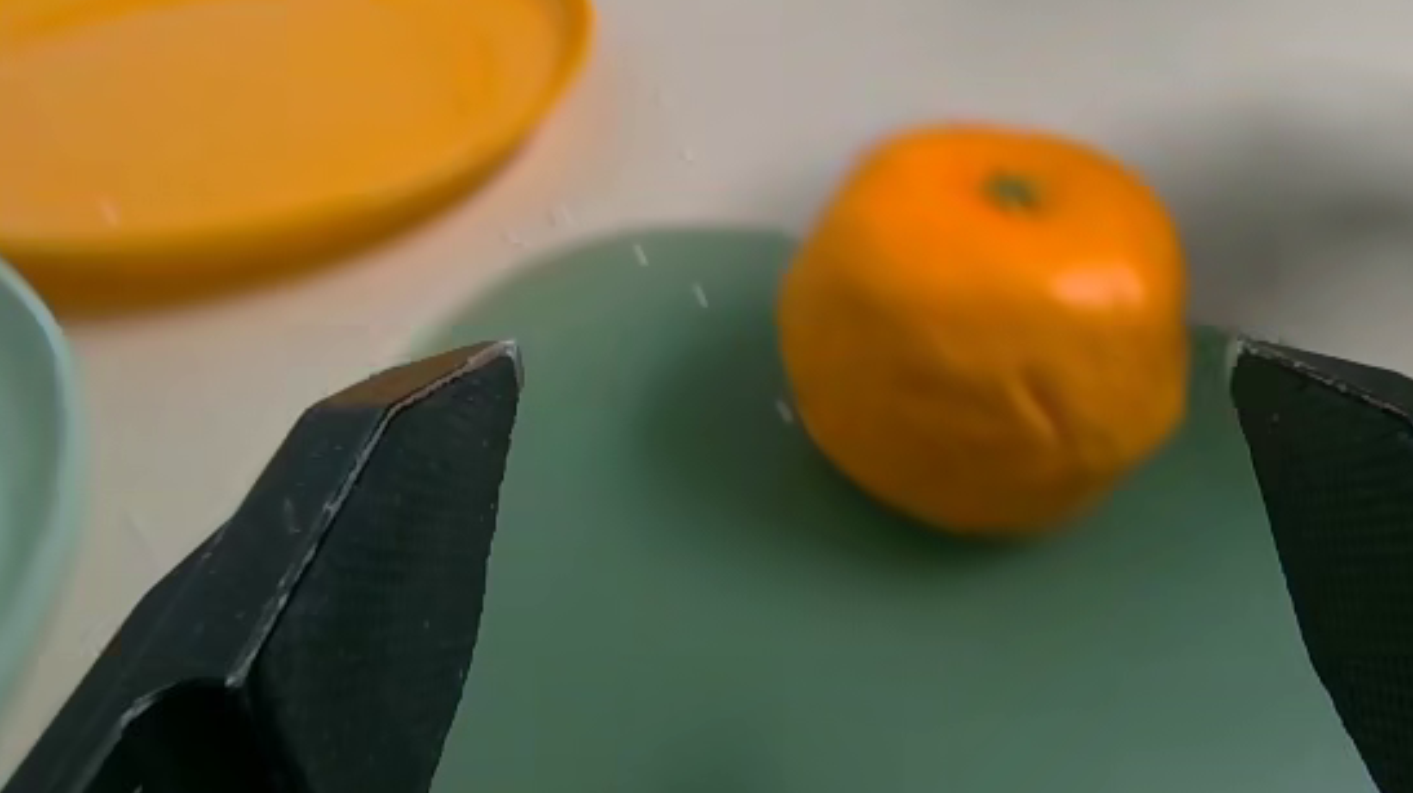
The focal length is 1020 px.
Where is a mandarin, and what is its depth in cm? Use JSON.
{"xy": [982, 321], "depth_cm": 15.0}
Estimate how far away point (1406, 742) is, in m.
0.074
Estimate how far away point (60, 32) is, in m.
0.292
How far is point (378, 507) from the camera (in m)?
0.069
